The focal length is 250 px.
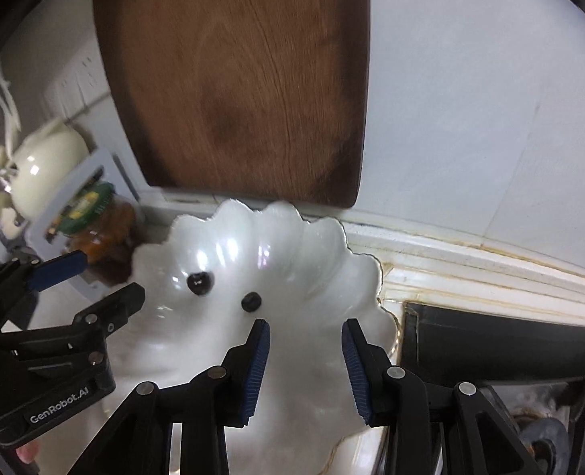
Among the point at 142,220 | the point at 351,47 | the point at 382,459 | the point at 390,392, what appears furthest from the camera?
the point at 142,220

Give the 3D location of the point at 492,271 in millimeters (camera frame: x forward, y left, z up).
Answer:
(227, -244, -36)

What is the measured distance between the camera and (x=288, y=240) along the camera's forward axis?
10.79 inches

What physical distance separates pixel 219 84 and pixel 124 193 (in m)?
0.278

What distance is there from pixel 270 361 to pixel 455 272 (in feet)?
0.770

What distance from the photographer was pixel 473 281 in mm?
247

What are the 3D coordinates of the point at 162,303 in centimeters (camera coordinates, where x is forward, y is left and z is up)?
(25.4, 15.3, -7.3)

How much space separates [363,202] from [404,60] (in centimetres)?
15.1

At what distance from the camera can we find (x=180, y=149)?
22.8 cm

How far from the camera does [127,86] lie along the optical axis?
17.9cm

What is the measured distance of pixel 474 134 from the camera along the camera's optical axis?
5.95 inches

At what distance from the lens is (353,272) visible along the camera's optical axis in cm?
22.5

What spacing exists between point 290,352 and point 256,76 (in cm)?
24.1

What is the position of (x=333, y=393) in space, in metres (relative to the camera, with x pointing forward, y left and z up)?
(0.176, -0.034, -0.130)

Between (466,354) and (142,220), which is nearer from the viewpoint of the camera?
(466,354)

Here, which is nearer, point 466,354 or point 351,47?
point 351,47

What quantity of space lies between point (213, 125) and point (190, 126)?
2.6 centimetres

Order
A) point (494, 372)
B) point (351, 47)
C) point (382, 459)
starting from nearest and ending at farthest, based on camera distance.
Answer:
point (351, 47), point (382, 459), point (494, 372)

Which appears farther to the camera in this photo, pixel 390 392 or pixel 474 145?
pixel 474 145

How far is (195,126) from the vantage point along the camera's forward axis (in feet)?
0.662

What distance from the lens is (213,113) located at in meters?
0.187

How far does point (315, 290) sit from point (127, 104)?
11.60 inches

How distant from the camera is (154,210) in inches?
14.13
